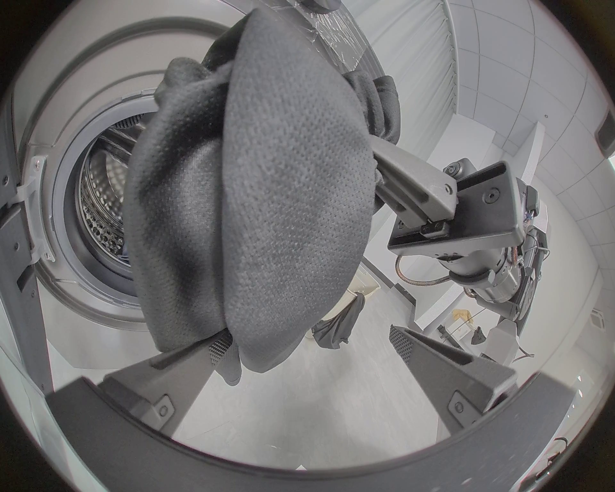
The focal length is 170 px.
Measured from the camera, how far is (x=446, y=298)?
130.9cm

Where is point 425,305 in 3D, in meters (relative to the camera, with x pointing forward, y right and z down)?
(1.592, 1.354, 0.687)

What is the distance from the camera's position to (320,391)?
525 millimetres

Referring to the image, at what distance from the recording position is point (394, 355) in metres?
0.96

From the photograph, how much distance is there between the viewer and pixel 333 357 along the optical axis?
713 millimetres

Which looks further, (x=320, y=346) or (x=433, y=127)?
(x=433, y=127)

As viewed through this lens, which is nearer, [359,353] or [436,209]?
[436,209]

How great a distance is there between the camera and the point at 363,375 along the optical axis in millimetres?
691

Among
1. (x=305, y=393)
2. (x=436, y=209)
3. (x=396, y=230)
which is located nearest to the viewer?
(x=436, y=209)

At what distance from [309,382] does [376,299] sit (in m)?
1.30

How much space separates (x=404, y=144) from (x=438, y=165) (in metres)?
1.05

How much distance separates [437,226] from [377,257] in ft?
7.93

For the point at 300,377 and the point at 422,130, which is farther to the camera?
the point at 422,130

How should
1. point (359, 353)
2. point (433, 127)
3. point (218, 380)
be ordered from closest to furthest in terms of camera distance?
point (218, 380)
point (359, 353)
point (433, 127)

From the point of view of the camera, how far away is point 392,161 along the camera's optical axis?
0.254ft

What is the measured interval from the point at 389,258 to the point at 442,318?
3.556 feet

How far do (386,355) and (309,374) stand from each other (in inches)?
26.11

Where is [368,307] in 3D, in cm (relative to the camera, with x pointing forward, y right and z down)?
(136.5, 53.8, 55.2)

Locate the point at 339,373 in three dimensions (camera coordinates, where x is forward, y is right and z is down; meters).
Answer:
(0.646, 0.151, 0.599)

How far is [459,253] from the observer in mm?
83

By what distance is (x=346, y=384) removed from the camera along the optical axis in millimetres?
606

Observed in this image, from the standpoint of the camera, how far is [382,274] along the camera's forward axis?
2.27 metres

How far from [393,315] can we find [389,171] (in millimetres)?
1857
